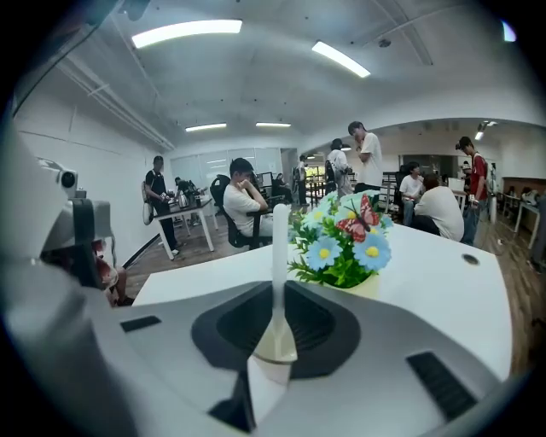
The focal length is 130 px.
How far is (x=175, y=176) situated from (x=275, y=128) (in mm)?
4275

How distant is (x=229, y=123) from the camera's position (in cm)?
403.7

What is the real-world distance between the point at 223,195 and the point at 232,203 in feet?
0.64

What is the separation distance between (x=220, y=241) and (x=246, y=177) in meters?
1.66

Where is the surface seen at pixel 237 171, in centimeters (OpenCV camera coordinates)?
(-36.6, -44.2, 118.9)

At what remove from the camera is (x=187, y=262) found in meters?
1.80

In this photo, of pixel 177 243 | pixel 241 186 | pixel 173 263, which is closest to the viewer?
pixel 241 186

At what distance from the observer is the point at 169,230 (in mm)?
2163

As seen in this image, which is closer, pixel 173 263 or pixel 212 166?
pixel 173 263

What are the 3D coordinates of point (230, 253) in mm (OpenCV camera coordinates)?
(-704, 593, 1940)

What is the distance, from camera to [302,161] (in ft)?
12.94

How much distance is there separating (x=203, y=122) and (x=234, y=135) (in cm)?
122.9

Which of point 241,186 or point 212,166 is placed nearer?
point 241,186

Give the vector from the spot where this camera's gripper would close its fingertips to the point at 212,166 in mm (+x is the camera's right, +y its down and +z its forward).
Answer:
(-2325, -1887, 4204)

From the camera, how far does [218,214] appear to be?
14.169 ft

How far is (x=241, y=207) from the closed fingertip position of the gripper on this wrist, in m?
1.17

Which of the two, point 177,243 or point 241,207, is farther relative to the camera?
point 177,243

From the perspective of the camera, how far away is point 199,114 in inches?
126.31

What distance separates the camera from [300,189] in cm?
418.6

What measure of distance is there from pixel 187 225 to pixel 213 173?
92.49 inches

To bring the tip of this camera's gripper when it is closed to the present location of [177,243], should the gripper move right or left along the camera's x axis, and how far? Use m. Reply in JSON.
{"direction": "left", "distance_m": 2.145}

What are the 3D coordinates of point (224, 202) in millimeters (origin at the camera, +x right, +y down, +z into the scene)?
(-505, -139, 1239)

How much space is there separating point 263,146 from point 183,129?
3066mm

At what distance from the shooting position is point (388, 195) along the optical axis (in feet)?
7.74

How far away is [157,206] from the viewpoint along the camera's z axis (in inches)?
70.43

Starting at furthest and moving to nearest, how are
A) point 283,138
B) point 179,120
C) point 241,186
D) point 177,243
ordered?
1. point 283,138
2. point 179,120
3. point 177,243
4. point 241,186

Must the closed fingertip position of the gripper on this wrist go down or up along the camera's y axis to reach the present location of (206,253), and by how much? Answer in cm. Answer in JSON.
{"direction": "down", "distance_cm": 58.5}
